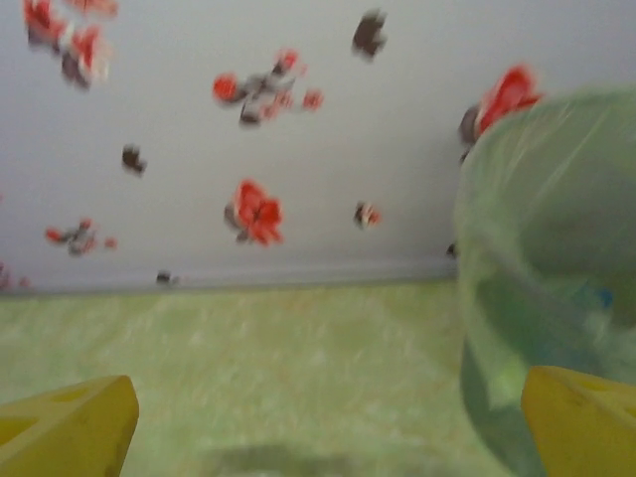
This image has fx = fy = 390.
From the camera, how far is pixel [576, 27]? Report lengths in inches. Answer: Roughly 14.0in from the viewpoint.
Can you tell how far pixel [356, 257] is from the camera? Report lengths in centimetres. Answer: 59.3cm or so.
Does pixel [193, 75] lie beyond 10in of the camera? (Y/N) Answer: Y
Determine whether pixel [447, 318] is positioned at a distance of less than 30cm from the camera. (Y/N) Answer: N
